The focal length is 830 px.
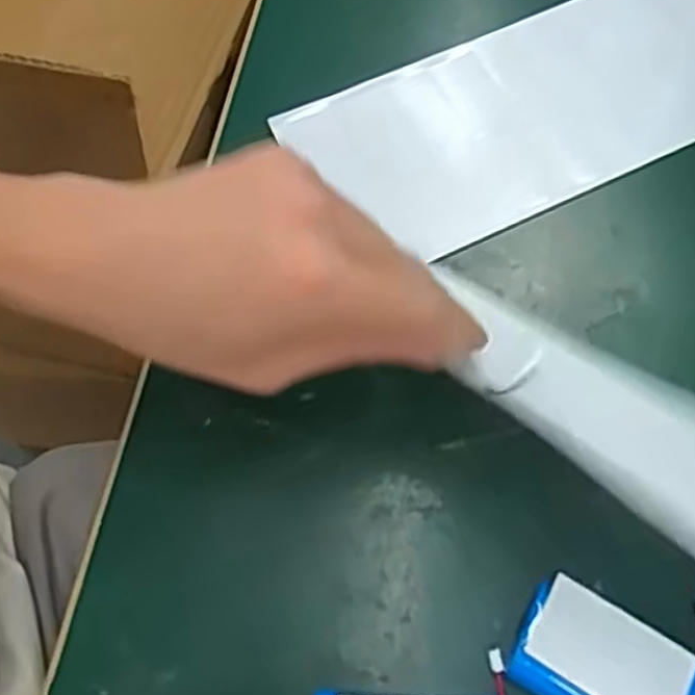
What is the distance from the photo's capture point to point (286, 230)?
26.0 centimetres

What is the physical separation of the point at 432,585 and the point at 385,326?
0.381 feet

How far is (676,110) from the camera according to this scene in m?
0.419

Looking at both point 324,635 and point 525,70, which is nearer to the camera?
point 324,635

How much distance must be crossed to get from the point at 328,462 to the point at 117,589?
9.7 cm

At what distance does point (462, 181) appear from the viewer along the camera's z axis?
40.6 centimetres

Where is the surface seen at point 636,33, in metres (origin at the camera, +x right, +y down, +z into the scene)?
(0.155, -0.169, 0.435)

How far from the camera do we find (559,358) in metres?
0.359

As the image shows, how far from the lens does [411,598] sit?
341 mm

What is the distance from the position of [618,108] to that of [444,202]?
105 mm

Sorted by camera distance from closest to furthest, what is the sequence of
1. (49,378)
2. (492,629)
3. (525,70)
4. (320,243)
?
(320,243)
(492,629)
(525,70)
(49,378)

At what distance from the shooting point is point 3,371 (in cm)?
78.8

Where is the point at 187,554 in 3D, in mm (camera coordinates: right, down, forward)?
(-65, 81, 349)

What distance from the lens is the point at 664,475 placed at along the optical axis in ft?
1.120

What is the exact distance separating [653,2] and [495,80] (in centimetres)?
10.8

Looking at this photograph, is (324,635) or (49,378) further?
(49,378)

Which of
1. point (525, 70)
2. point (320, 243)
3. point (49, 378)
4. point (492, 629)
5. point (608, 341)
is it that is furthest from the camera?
point (49, 378)

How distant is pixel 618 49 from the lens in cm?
43.0

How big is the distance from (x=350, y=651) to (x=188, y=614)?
63mm

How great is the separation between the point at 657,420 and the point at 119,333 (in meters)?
0.218

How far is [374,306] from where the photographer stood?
27.7 cm

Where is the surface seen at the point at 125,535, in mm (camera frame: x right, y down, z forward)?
(-91, 74, 348)

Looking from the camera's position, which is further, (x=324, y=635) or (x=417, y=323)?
(x=324, y=635)
